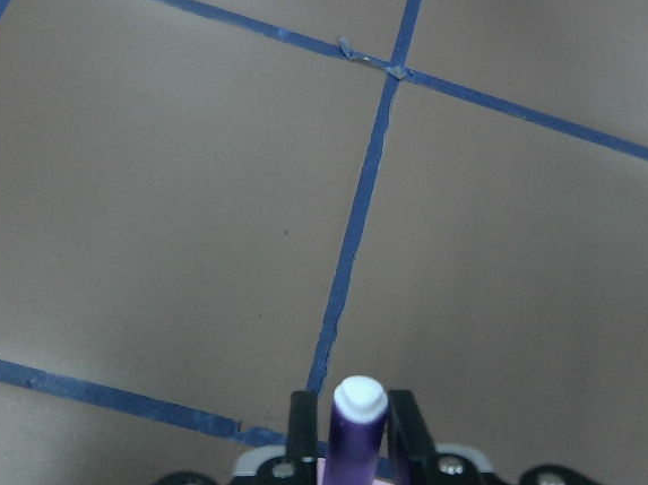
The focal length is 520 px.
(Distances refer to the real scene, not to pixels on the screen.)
The vector from point [546, 213] to point [1, 340] has a length of 326 mm.
Between point [330, 482] and point [302, 244], the nearer to the camera turns out to be point [330, 482].
From the viewpoint of this photo, point [1, 340] is 265 mm away.
The segment joining point [330, 482] and point [302, 244] has a length of 160 mm.
From the viewpoint of this photo, point [546, 213] is 342 mm away.
Measured in 3D, the distance from point [75, 6] to point [519, 231] is 313 mm.
